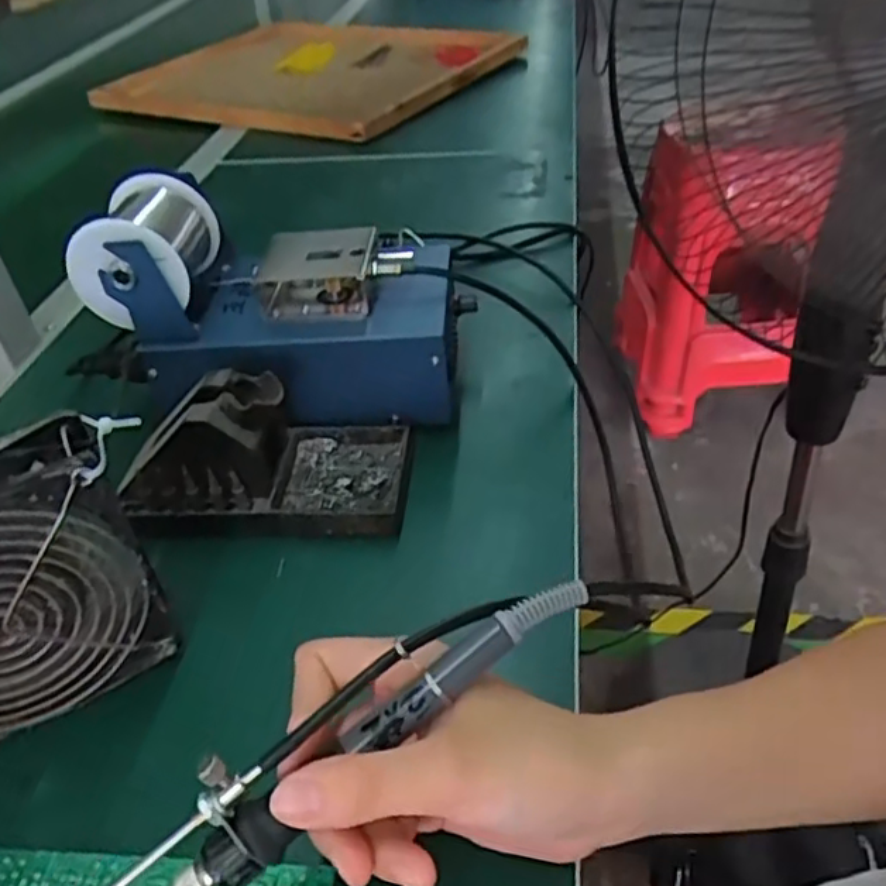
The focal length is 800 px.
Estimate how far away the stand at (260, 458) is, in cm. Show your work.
Edges: (125, 472), (408, 481)
Physical span ≈ 15.5 cm
Apparent span = √((408 − 125)² + (481 − 472)²) = 283 px
Distance from the camera = focal length × physical span ÷ apparent span = 800 × 15.5 ÷ 283 = 43.8 cm
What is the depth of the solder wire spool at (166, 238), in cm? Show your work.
Edges: (201, 191), (92, 312)
Physical span ≈ 9.4 cm
Apparent span = √((201 − 92)² + (312 − 191)²) = 163 px
Distance from the camera = focal length × physical span ÷ apparent span = 800 × 9.4 ÷ 163 = 46.1 cm
